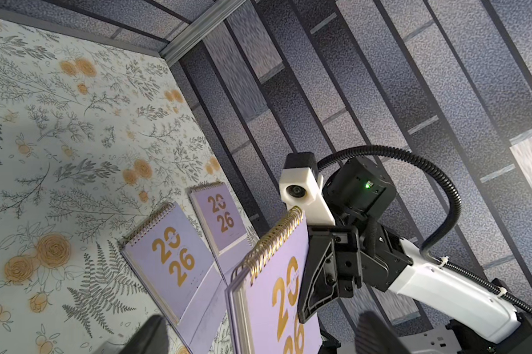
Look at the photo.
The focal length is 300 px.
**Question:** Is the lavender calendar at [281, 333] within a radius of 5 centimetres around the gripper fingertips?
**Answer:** no

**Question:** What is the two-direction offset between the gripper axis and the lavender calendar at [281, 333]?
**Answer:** 1.5 centimetres to the right, 9.6 centimetres down

